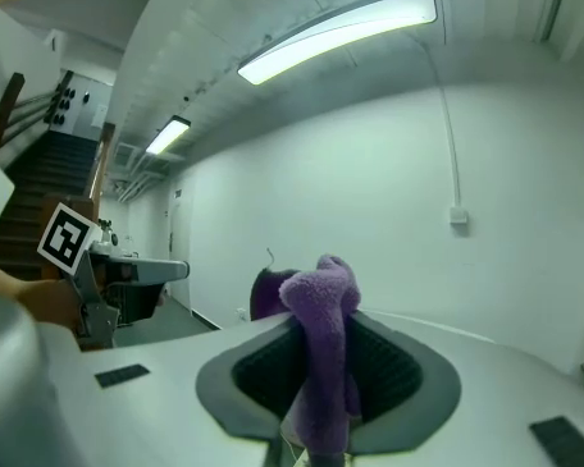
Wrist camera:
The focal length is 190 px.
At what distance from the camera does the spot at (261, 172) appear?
approx. 176.3cm
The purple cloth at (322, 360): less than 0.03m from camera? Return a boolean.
false
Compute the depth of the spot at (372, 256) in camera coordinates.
approx. 109.9cm
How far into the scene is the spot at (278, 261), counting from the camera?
approx. 160.7cm
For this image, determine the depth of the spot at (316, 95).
approx. 135.8cm
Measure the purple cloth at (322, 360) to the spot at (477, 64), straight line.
approx. 160.0cm
